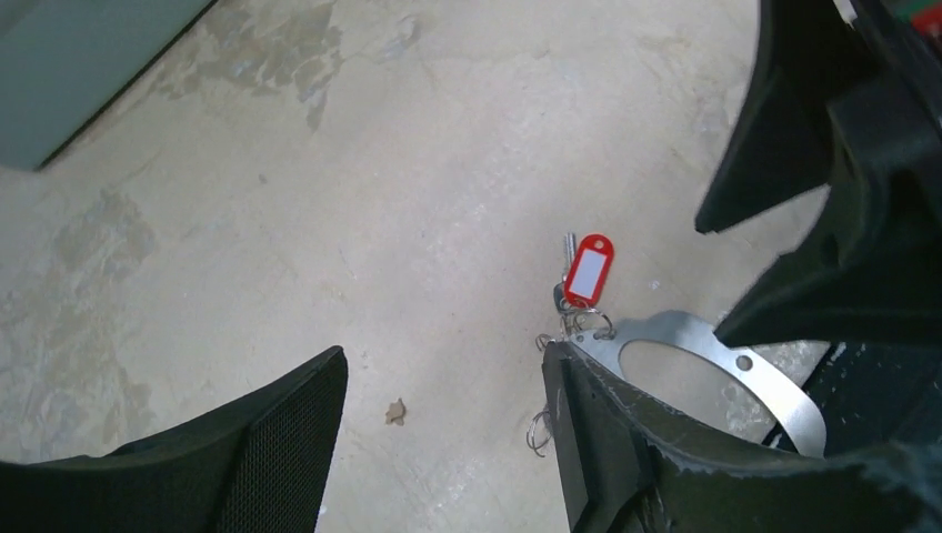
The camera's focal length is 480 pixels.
Give me the side offset to the red-tagged key, measured from the fingertips. (Unit: centimeters) Reply in plain English.
Compared with the fingertips, the red-tagged key sits off to the side by 8 cm right.
How far must I push the gripper forward so the fingertips line up with the red-tagged key? (Unit: centimeters) Reply in plain English.
The forward distance from the fingertips along the approach axis to the red-tagged key is 12 cm.
